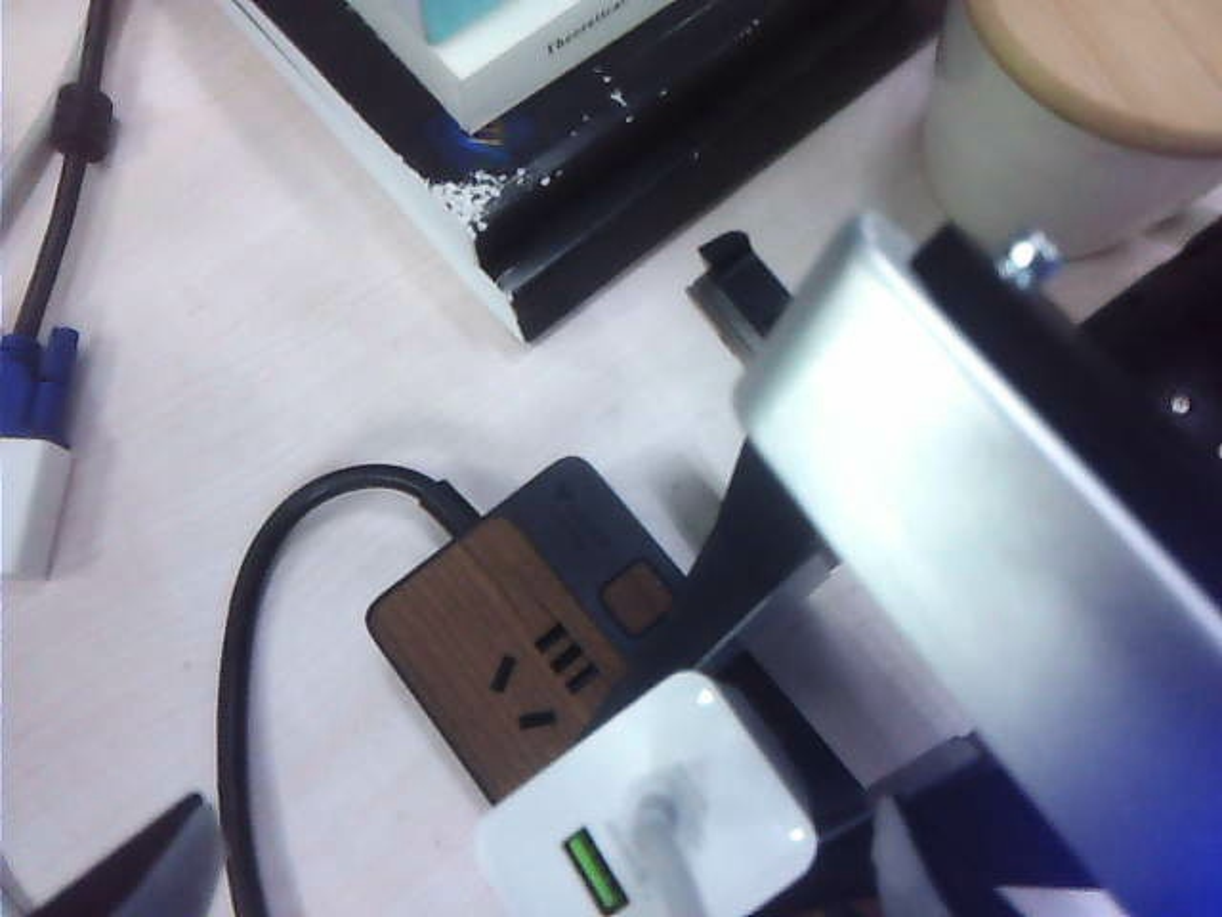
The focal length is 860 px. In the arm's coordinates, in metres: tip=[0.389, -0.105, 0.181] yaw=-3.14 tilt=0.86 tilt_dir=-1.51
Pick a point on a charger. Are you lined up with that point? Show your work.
Charger: pixel (652, 812)
Going straight down, the gripper lands at: (587, 800)
Gap right in the image ≈ 0.011 m
Gap up in the image ≈ -0.001 m
Image right, in the arm's axes = (cos(yaw), sin(yaw)) = (cos(-3.14), sin(-3.14)) = (-1.000, -0.002)
Image up, in the arm's axes = (-sin(yaw), cos(yaw)) = (0.002, -1.000)
Move = gap right × image right + gap up × image up = 0.011 × (-1.000, -0.002) + (-0.001) × (0.002, -1.000) = (-0.011, 0.001) m
New position = tip + move = (0.389, -0.105) + (-0.011, 0.001) = (0.378, -0.104) m
Distance to move = √((-0.011)² + 0.001²) = 0.011 m
Lined up (within 0.02 m)? 0.011 < 0.02, so yes
